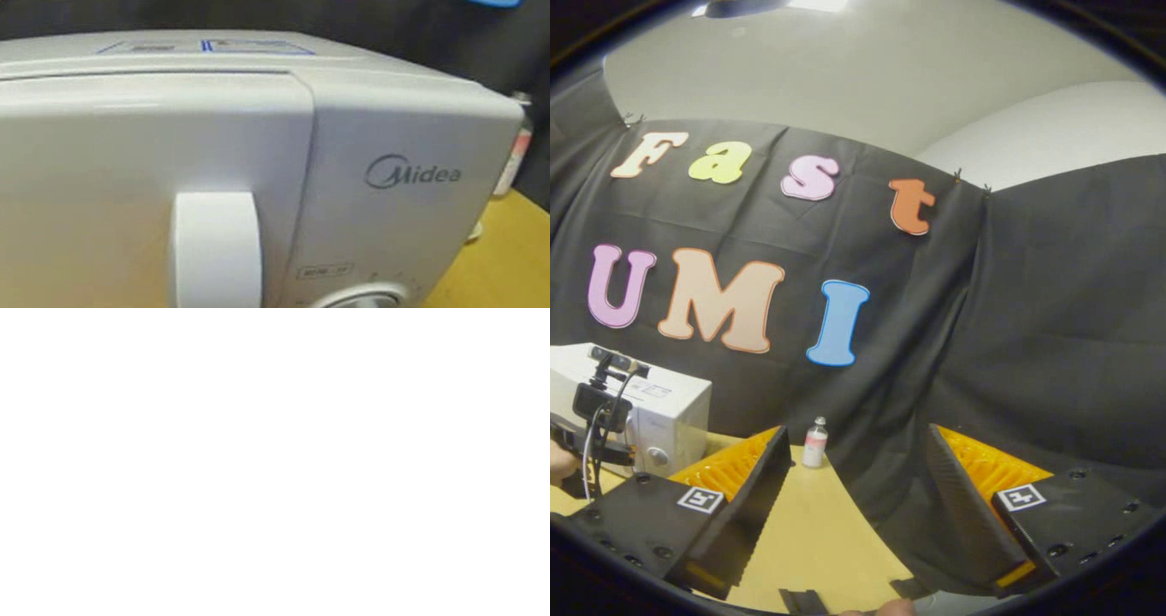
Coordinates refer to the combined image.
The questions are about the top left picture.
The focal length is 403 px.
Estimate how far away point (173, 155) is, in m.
0.103
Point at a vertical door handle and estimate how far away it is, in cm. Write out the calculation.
Position in the image: (215, 275)
Edges: (171, 299), (262, 299)
Apparent span = 262 − 171 = 91 px
Real span ≈ 2.3 cm
Distance = focal length × real span / apparent span = 403 × 2.3 / 91 = 10.2 cm
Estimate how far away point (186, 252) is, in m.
0.099
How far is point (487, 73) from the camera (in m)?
0.495
